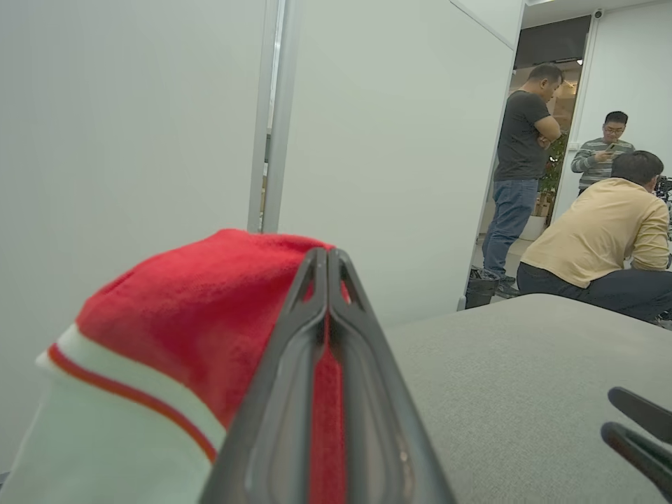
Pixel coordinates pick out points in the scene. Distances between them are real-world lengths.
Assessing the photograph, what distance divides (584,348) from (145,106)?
993 millimetres

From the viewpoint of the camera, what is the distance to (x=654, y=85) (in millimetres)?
2906

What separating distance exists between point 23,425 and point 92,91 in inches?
23.24

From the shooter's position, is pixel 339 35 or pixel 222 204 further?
pixel 339 35

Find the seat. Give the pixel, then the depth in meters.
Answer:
(533, 365), 0.633 meters

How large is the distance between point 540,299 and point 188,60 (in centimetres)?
113.4

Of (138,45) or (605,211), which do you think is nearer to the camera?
(138,45)

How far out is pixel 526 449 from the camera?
1.438ft

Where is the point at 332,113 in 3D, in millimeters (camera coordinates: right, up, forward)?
(-7, 348, 846)

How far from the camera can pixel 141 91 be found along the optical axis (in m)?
0.562

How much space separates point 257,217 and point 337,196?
0.788 feet

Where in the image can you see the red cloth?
(197, 302)

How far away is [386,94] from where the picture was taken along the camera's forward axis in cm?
95.3

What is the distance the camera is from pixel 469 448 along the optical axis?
436 mm

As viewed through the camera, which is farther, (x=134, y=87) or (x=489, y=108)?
(x=489, y=108)

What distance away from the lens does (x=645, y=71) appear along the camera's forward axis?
2927 mm

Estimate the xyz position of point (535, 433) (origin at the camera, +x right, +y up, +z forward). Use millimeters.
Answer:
(263, -240, 465)

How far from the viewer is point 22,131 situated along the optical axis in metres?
0.467

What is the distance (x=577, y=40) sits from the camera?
340.6 cm
